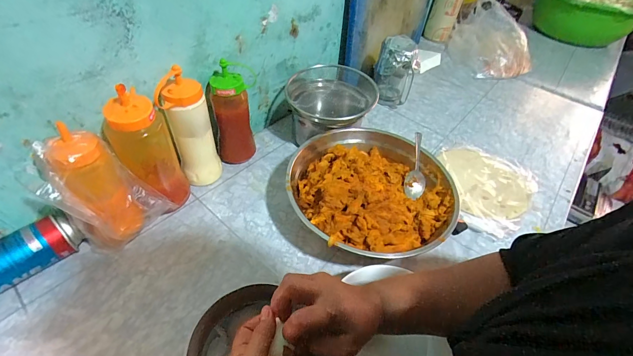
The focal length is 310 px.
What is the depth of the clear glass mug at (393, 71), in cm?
81.2
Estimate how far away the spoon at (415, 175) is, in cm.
57.8
